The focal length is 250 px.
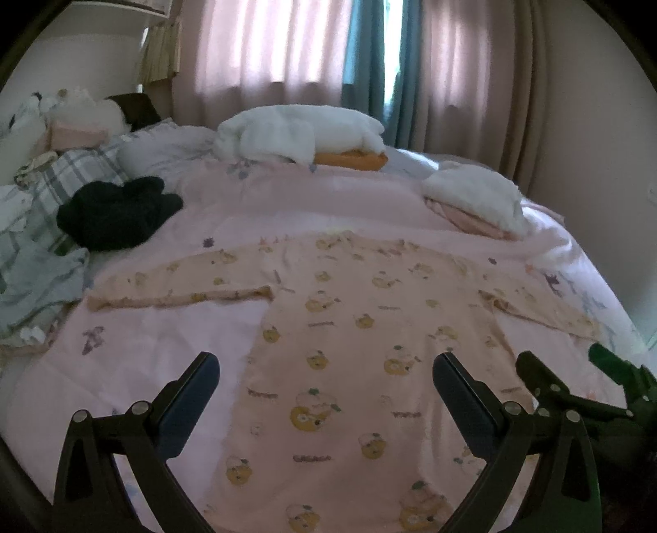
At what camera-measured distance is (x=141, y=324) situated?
266mm

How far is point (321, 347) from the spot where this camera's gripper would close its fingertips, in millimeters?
147

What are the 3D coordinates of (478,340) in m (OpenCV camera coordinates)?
(0.199, 0.080, 0.287)

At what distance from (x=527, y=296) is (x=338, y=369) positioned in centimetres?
38.6

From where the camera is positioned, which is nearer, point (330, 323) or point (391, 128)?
point (330, 323)

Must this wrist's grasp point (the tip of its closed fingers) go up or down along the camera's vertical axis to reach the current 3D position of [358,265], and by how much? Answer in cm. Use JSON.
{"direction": "up", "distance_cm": 5.9}

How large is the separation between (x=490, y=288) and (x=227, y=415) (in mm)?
434

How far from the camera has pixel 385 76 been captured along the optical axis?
0.926m

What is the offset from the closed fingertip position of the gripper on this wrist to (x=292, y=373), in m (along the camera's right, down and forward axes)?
(-0.036, 0.059, 0.111)

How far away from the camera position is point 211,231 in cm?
47.2

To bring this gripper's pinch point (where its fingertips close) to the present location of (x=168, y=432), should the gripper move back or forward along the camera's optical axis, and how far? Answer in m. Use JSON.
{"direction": "back", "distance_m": 0.073}

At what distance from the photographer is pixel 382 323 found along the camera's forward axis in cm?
30.7

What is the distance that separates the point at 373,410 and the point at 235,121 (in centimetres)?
74.7

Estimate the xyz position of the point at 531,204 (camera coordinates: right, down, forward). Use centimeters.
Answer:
(72.3, -26.9, 65.8)

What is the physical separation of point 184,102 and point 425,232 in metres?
1.474

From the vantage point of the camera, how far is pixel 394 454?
175 millimetres

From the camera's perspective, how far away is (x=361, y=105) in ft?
3.425

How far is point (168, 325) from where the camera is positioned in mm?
273

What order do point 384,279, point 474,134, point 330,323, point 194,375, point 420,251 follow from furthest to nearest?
point 474,134 → point 420,251 → point 384,279 → point 330,323 → point 194,375

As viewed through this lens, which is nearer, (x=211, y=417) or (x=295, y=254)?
(x=211, y=417)

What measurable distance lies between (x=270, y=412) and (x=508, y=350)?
301 millimetres

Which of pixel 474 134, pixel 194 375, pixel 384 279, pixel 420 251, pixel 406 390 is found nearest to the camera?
pixel 194 375

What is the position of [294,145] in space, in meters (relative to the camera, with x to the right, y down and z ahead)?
(-0.086, -0.346, 0.583)

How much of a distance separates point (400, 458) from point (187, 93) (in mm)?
1696

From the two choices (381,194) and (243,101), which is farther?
(243,101)

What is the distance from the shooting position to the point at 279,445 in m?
0.179

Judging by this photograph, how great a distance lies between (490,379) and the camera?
237 millimetres
